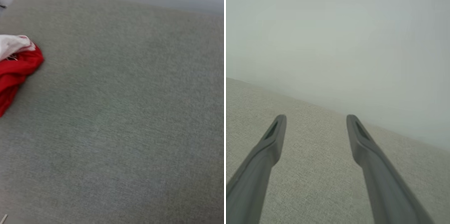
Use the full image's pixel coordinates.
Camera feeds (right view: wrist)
Pixel (254, 24) — depth in centimeters? Roughly is fine. Leave out the unit.
Answer: 53
Pixel (256, 68) — depth in centimeters? Roughly is fine. Leave out the unit.
Answer: 62
Pixel (421, 175) — depth in centimeters? Roughly is fine. Leave out the unit.
Answer: 26
Pixel (406, 99) — depth in centimeters? Roughly is fine. Leave out the unit.
Answer: 47
Pixel (296, 154) — depth in centimeters? Roughly is fine. Leave out the unit.
Answer: 25
Pixel (277, 33) — depth in centimeters? Roughly is fine. Leave out the unit.
Answer: 51
What's the depth of pixel (313, 39) in this frame in centimeters? Roughly is fine. Leave out the unit.
Answer: 48
